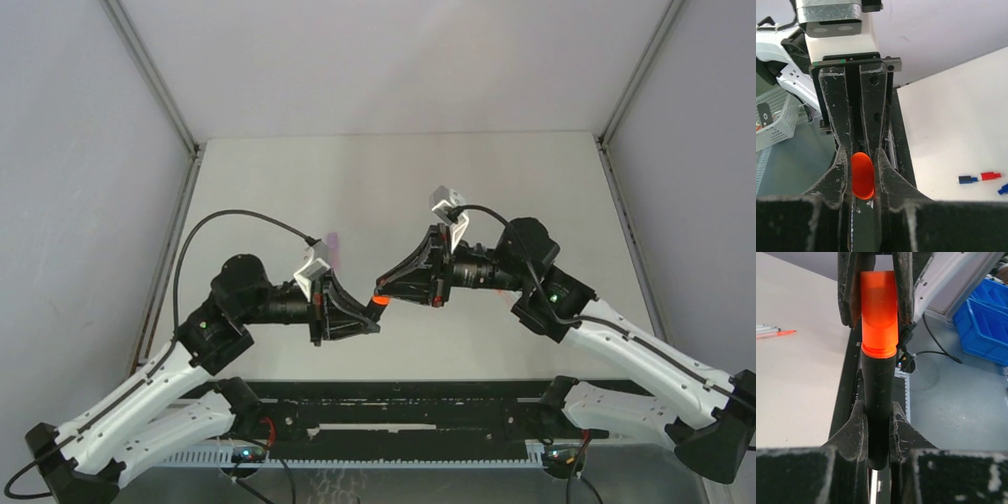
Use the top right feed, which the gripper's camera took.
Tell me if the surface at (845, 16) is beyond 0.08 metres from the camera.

yes

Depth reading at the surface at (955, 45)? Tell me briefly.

Approximately 0.732 metres.

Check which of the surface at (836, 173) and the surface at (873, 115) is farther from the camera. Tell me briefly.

the surface at (873, 115)

